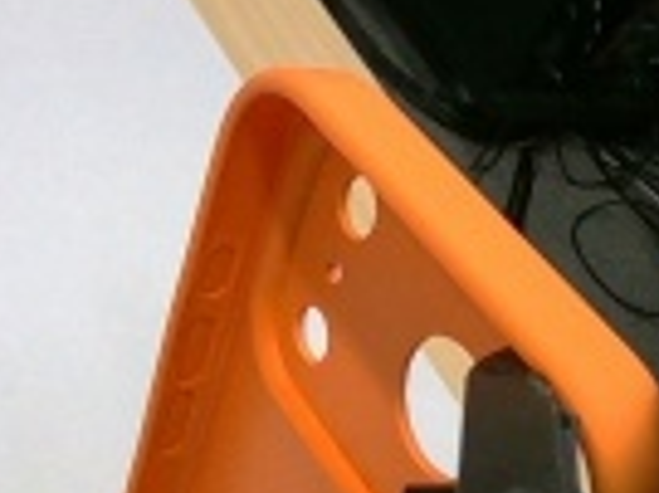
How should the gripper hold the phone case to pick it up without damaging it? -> Gently pinch its rim
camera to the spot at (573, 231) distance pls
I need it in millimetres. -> 1745 mm
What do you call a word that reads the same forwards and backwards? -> A word that reads the same in both directions is called a palindrome.
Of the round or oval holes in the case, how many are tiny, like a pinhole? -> Just one
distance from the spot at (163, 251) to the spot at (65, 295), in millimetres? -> 39 mm
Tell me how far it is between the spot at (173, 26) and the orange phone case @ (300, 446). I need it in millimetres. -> 323 mm
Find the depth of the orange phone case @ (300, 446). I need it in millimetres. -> 145 mm
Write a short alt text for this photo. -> A close-up of an empty orange phone case with a dark gripper finger beside it and black cables behind.
